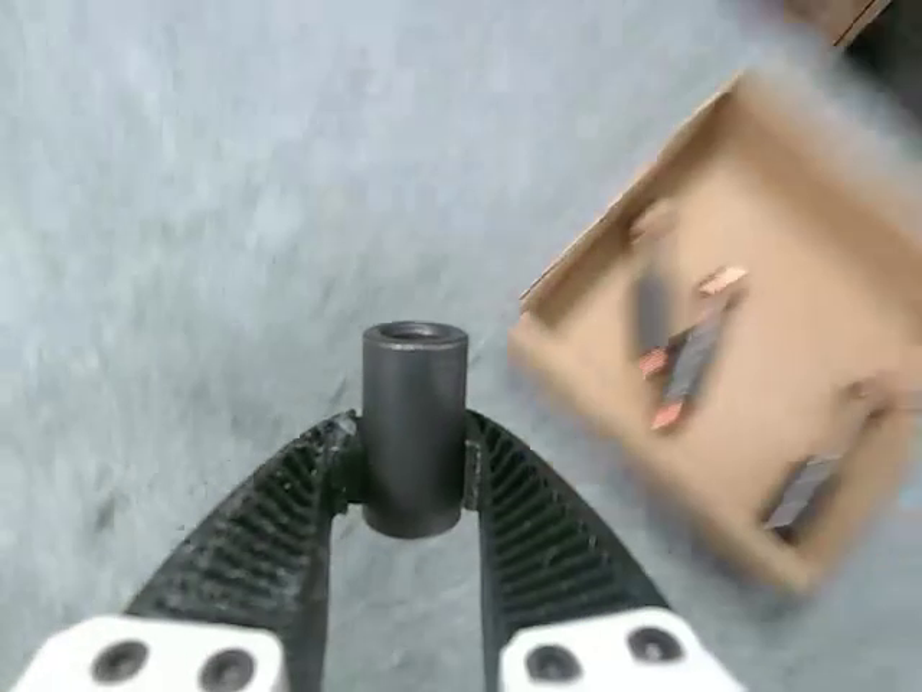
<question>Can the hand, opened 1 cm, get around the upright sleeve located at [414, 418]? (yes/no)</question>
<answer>no</answer>
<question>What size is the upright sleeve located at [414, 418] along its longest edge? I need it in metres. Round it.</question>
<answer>Best guess, 0.04 m.</answer>
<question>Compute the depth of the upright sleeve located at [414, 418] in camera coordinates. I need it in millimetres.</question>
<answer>Around 120 mm.</answer>
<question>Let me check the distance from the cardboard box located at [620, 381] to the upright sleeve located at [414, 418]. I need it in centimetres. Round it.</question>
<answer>That's roughly 19 cm.</answer>
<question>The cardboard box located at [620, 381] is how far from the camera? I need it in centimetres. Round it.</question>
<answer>29 cm or so.</answer>
